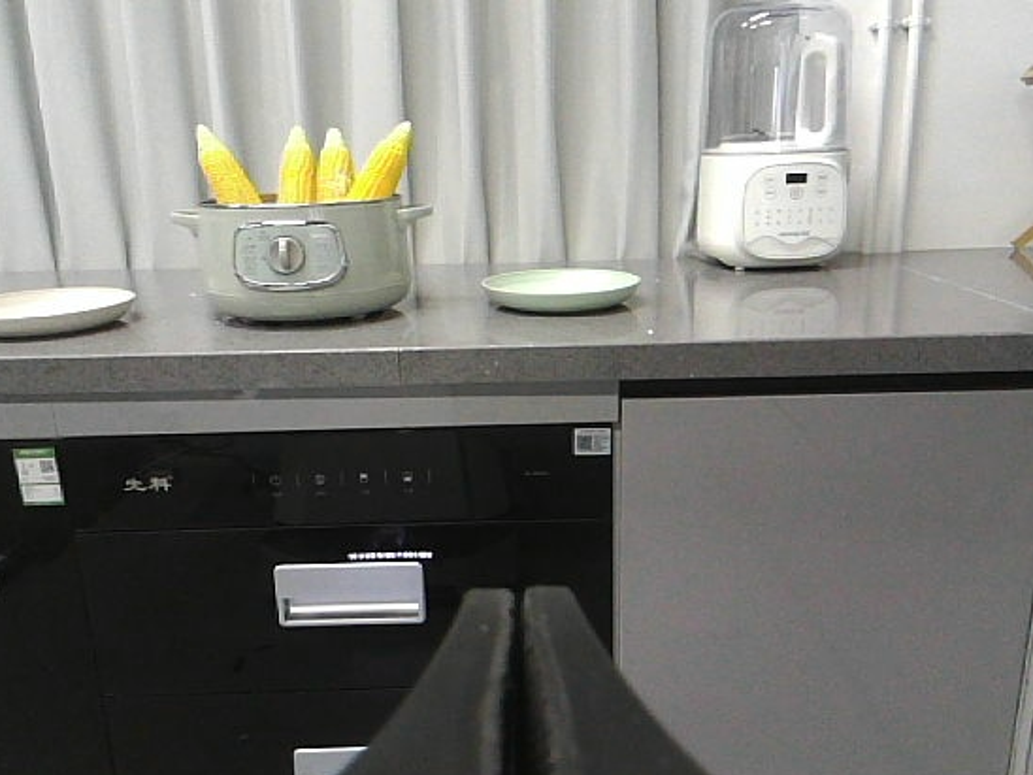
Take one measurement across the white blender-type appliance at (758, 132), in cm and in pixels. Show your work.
Physical size ≈ 21.7 cm
Edges: (705, 132), (844, 134)
Size in pixels = √((844 − 705)² + (134 − 132)²) = 139 px
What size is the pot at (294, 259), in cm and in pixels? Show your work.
Physical size ≈ 24.4 cm
Edges: (200, 262), (409, 256)
Size in pixels = √((409 − 200)² + (262 − 256)²) = 209 px
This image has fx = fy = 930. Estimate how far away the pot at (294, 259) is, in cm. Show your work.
Distance from the camera = focal length × physical size ÷ size in pixels = 930 × 24.4 ÷ 209 = 108.6 cm
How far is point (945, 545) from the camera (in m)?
1.02
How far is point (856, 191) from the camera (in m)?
1.51
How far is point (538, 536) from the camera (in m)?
1.03
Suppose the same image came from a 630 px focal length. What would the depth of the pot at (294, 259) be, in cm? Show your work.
Distance from the camera = focal length × physical size ÷ size in pixels = 630 × 24.4 ÷ 209 = 73.6 cm
